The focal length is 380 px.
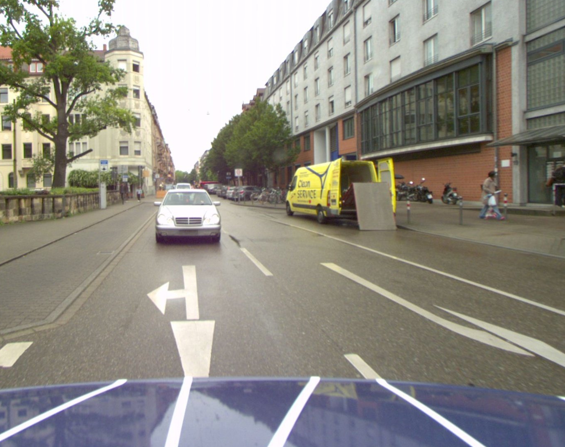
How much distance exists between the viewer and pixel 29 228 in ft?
40.2

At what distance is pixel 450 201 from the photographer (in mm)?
21530

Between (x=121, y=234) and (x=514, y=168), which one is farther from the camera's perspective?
(x=514, y=168)

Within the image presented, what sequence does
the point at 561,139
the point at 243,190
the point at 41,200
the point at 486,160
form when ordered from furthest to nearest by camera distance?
1. the point at 243,190
2. the point at 486,160
3. the point at 561,139
4. the point at 41,200

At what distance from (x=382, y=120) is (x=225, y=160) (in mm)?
43903

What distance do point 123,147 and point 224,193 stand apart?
1433 cm

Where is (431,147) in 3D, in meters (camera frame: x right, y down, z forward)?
(7.69, -4.22, 22.85)

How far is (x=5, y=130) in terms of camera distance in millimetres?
39472

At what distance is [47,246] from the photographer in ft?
29.5

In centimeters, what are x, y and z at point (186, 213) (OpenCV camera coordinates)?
(-275, -27, 1022)

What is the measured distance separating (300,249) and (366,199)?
4.90 metres

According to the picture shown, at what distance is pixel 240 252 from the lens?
365 inches

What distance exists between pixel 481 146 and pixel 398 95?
6.39 metres

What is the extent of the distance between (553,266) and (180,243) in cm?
815

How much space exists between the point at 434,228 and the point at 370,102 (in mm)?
17119

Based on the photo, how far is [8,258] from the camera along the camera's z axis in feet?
24.1

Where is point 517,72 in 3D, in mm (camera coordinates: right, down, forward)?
(9640, -6559, 18624)

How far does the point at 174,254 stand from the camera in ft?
29.0

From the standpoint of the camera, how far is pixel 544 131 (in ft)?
59.5

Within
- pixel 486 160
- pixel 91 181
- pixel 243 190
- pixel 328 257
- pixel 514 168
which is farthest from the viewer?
pixel 91 181

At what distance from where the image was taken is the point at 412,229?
14.3m

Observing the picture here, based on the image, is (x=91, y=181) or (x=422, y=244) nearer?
(x=422, y=244)

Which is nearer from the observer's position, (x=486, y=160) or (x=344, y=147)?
(x=486, y=160)
